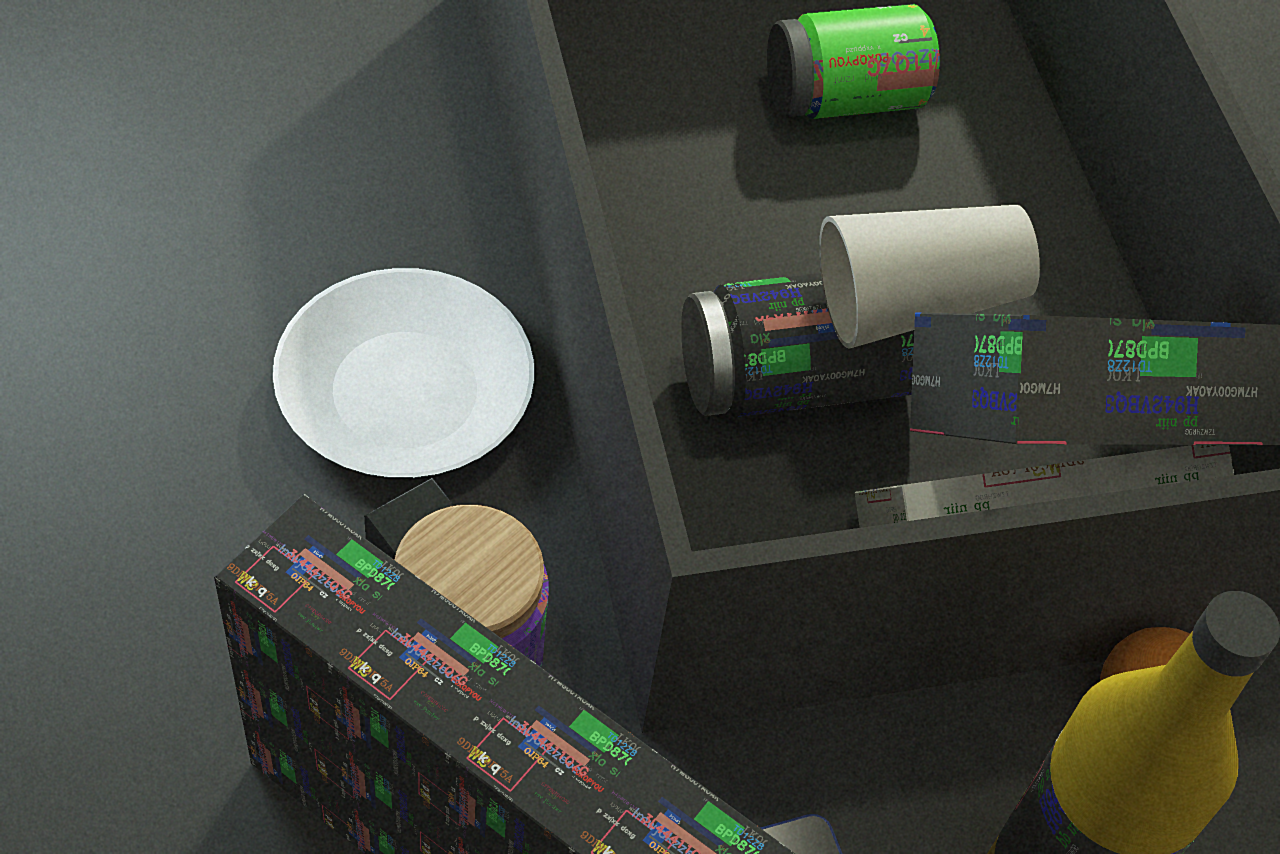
Question: Tell me the distance between the cup at (923, 266) and the plate at (403, 372).
(a) 19.9 cm (b) 32.5 cm
Answer: b

Question: Which one is deeper in the image, the cup at (923, 266) or the jar at (853, 62)?
(a) the jar (b) the cup
Answer: a

Question: What's nearer the camera in this picture, the spot at pixel (3, 188) or the spot at pixel (843, 713)?
(a) the spot at pixel (3, 188) (b) the spot at pixel (843, 713)
Answer: b

Question: Depth to the plate at (403, 372), please.
(a) 61.8 cm (b) 217.6 cm (c) 116.0 cm
Answer: c

Question: What's the depth of the spot at pixel (111, 440) in this frame?
(a) 213.5 cm (b) 407.3 cm (c) 111.9 cm
Answer: c

Question: How far is the spot at pixel (217, 616) from me, looking through this camera?
(a) 231.4 cm (b) 105.9 cm (c) 71.7 cm (d) 156.5 cm
Answer: b

Question: What's the as-the-crow-flies distance from the jar at (853, 62) to the spot at pixel (1074, 570)?
(a) 42.7 cm (b) 11.5 cm (c) 22.2 cm
Answer: a

Question: The spot at pixel (782, 530) — depth?
(a) 60.8 cm (b) 111.9 cm
Answer: b

